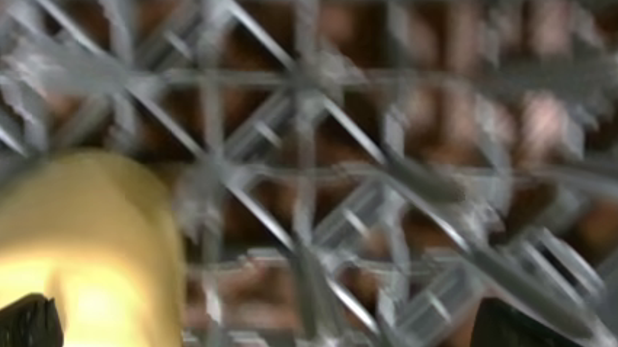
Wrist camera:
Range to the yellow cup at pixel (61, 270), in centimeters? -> 11.8 cm
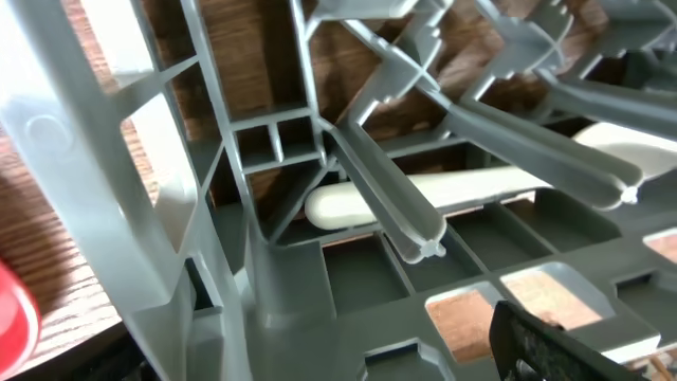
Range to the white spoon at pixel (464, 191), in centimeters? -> 16.1 cm
